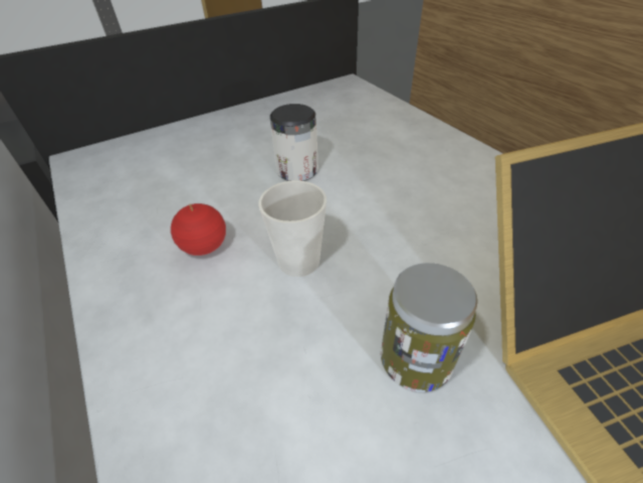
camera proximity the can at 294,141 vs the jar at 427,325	The jar
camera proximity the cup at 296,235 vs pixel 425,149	The cup at 296,235
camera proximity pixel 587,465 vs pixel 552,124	Pixel 587,465
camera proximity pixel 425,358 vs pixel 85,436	Pixel 425,358
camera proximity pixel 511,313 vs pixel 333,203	Pixel 511,313
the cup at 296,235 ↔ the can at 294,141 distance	22cm
